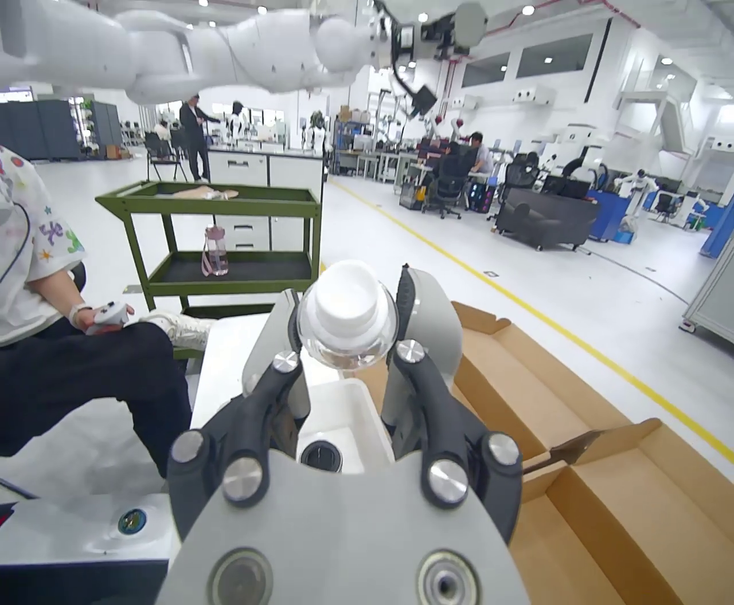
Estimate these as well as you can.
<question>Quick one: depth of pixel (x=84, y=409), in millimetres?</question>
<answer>Approximately 969 millimetres</answer>
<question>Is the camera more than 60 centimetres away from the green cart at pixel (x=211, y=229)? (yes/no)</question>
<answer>Yes</answer>
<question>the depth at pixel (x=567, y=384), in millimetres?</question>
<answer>Approximately 516 millimetres</answer>
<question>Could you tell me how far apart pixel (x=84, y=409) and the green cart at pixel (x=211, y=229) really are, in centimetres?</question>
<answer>Approximately 83.7 centimetres</answer>
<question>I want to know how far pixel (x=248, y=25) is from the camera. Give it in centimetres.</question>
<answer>Approximately 41.2 centimetres</answer>
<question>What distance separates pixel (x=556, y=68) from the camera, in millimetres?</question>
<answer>Approximately 4496 millimetres</answer>
